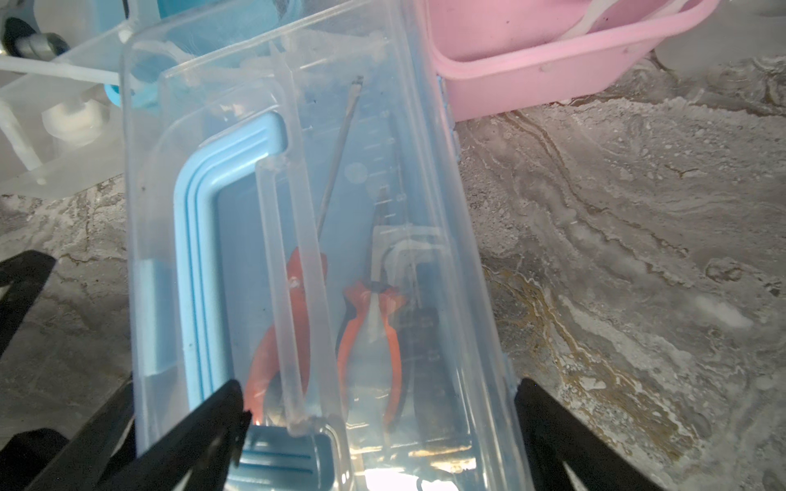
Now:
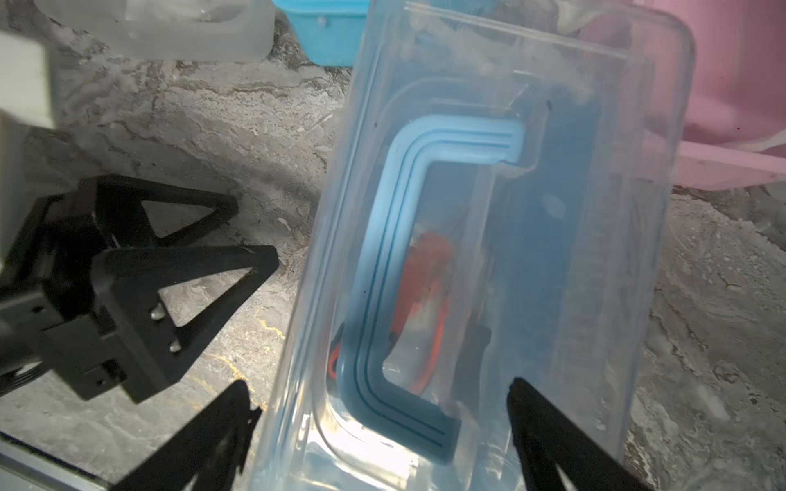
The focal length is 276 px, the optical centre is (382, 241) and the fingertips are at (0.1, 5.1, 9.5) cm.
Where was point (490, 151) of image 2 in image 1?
[254, 154]
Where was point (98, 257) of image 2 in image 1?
out of view
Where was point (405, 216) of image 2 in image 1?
[205, 253]
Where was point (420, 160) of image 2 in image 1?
[200, 196]
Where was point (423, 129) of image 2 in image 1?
[193, 168]
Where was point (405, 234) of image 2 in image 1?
[210, 270]
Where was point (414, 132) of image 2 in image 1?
[187, 174]
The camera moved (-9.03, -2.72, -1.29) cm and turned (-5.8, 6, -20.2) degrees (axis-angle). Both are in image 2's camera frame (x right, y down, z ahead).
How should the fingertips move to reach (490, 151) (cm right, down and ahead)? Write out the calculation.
Match in image 1: (254, 154)
Lens distortion: small
Corrected for the turn = (254, 154) rotated by (5.8, -6, 20.2) degrees = (258, 68)
Disparity in x = 258 - 490 = -232 px
Pixels from centre = 258 - 382 = -124 px
Depth = (focal length × move right - pixels from centre × move ahead) / disparity = (276 × (-9.03) - (-124) × (-1.29)) / (-232) = (-2492.28 - 159.96) / (-232) = -2652.24 / (-232) = 11.4 cm
Right of the camera ≈ 4.5 cm
Down from the camera ≈ -3.5 cm
From the fingertips = (right, down, depth) - fingertips = (4.5, -3.5, 11.4) - (0.1, 5.1, 9.5) = (4.4, -8.6, 1.9) cm
Would closing now pinch that exact spot? no
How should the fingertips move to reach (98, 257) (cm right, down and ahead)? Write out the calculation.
Match in image 1: out of view, so can't triangulate
Depth by eye ≈ 11.9 cm
Right of the camera = (x - centre x) × depth / focal length = (98 - 382) × 11.9 / 276 = -12.2 cm
Down from the camera = (y - centre y) × depth / focal length = (257 - 241) × 11.9 / 276 = 0.7 cm
From the fingertips = (right, down, depth) - fingertips = (-12.2, 0.7, 11.9) - (0.1, 5.1, 9.5) = (-12.3, -4.4, 2.4) cm
Would closing now pinch that exact spot? no
